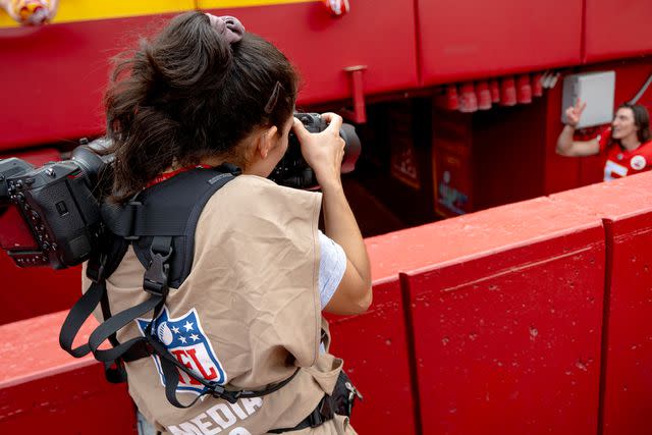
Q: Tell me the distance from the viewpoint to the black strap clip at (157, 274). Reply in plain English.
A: Around 1.49 metres.
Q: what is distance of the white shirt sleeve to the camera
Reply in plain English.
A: Maybe 1.63 metres.
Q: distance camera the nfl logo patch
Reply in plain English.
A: Somewhere near 1.56 metres.
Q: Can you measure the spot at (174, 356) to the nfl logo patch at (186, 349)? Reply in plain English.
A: roughly 0.03 metres
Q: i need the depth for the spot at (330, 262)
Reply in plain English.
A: The spot at (330, 262) sits about 1.63 metres away.
